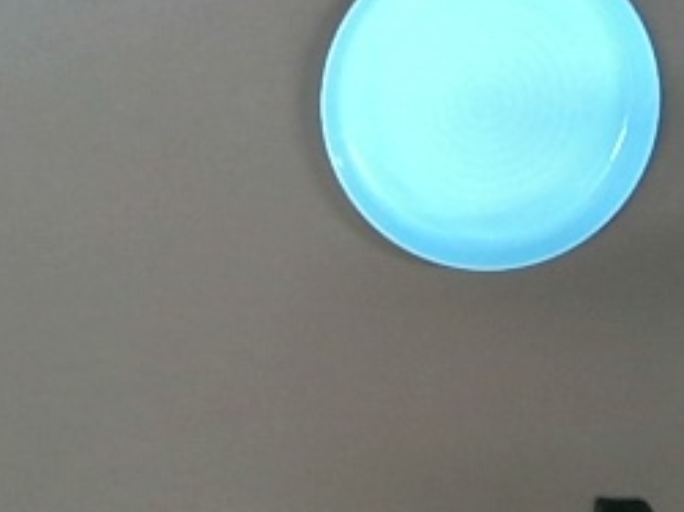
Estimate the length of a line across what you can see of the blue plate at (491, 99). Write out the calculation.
True size ≈ 18.7 cm
Opposite edges: (321, 101), (660, 101)
Size in pixels = 660 − 321 = 339 px
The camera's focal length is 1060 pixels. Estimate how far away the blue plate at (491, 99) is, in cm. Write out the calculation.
Depth = focal length × true size ÷ size in pixels = 1060 × 18.7 ÷ 339 = 58.5 cm
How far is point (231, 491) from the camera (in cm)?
63.2
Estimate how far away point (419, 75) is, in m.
0.59
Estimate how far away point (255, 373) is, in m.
0.62
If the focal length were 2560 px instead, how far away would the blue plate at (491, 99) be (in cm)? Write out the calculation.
Depth = focal length × true size ÷ size in pixels = 2560 × 18.7 ÷ 339 = 141.2 cm
